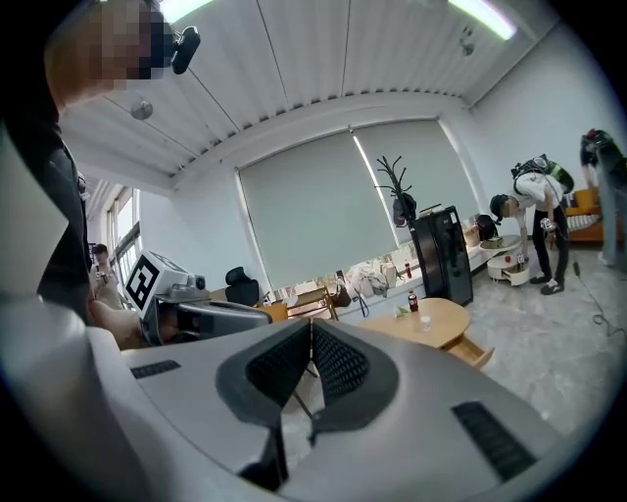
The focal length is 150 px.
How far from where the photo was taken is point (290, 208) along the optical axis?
6.094ft

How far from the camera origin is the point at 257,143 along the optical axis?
1.717 metres

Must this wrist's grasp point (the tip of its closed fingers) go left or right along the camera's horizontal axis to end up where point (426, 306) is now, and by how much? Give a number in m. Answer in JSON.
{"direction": "right", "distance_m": 0.813}

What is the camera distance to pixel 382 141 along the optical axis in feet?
5.729

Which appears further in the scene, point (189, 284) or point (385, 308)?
point (385, 308)

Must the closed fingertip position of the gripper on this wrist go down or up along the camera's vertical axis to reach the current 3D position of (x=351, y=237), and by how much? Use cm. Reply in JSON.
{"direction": "up", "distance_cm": 17.7}

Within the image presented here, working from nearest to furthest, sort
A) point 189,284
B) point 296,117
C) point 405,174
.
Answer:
point 189,284
point 296,117
point 405,174

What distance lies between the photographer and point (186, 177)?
1.701m

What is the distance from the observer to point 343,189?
5.913ft

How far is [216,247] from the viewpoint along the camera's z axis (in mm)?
1727

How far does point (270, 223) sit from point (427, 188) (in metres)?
2.242

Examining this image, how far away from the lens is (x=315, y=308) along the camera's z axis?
1.630 meters

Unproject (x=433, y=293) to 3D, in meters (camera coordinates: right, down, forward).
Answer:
(1.206, 0.467, 1.220)

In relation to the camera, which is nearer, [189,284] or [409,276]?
[189,284]

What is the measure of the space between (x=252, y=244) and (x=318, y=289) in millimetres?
1018

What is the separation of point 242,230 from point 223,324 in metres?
1.761

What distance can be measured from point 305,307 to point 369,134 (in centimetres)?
251.7

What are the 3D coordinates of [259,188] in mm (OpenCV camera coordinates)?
(-770, -819, 1894)

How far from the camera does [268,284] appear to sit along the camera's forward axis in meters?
1.887

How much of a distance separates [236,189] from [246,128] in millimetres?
879

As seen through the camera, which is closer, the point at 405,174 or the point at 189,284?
the point at 189,284

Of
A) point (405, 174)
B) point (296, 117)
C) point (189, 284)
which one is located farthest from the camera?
point (405, 174)

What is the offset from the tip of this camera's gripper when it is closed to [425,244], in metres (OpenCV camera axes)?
(1.087, -0.082, 1.128)

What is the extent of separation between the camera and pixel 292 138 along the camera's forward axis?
5.588ft

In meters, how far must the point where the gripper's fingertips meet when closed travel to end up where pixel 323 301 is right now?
1.658

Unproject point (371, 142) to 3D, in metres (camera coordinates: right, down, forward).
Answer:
(0.816, -1.498, 1.763)

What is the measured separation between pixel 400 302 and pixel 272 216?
6.351 ft
